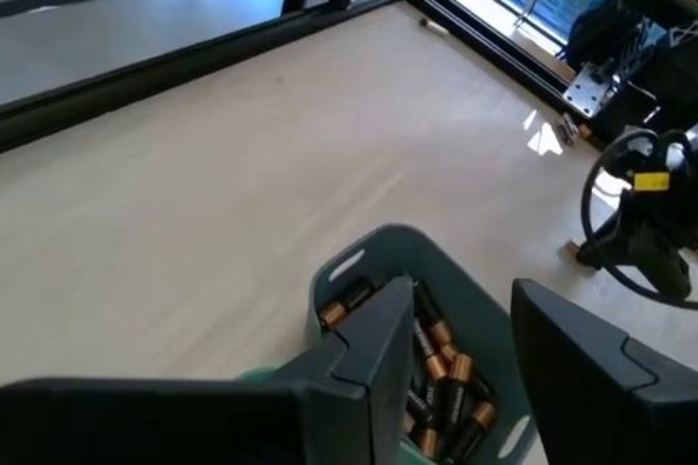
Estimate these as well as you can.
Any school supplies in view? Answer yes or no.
no

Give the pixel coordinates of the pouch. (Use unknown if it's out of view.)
unknown

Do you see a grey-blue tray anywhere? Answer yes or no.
yes

